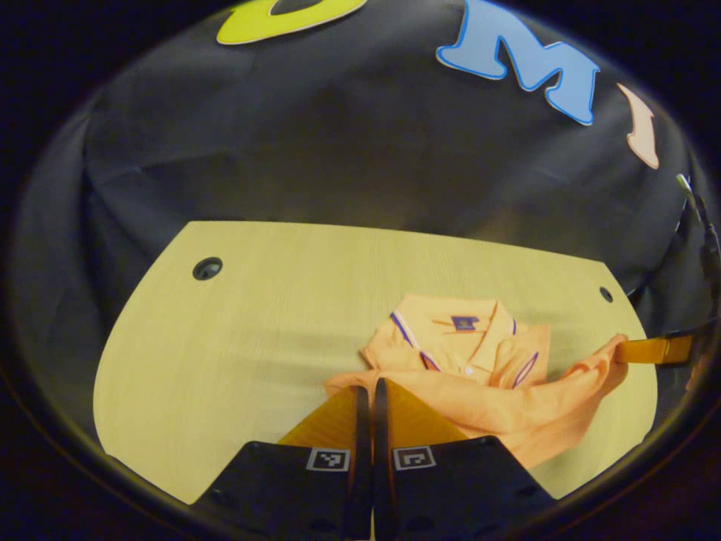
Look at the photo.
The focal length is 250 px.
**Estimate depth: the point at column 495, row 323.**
313 millimeters

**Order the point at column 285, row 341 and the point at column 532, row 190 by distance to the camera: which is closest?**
The point at column 285, row 341

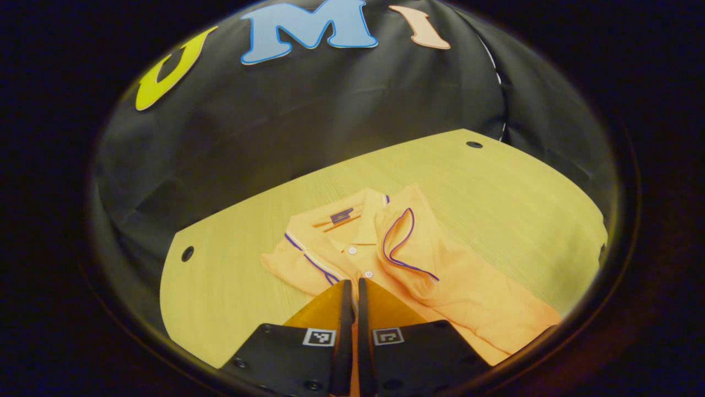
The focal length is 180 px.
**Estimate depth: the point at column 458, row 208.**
262 millimeters

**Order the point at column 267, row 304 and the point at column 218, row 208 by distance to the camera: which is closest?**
The point at column 267, row 304

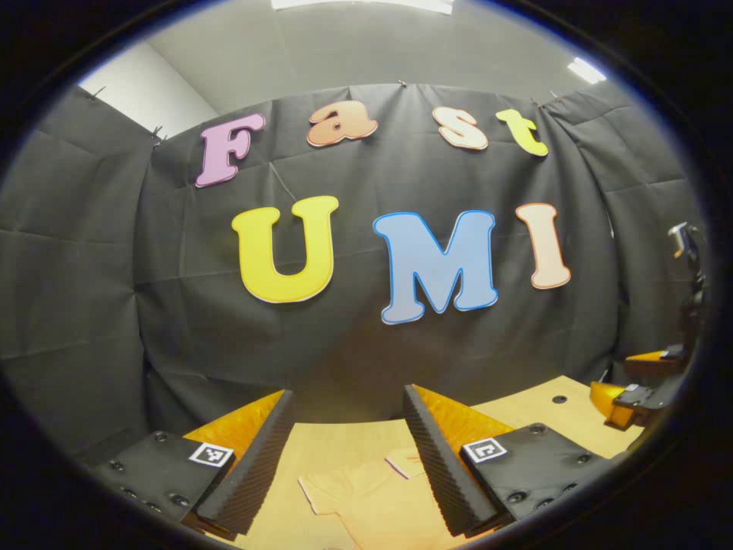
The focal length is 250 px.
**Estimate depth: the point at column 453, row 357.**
712 millimeters

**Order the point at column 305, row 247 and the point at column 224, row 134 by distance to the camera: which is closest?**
The point at column 305, row 247

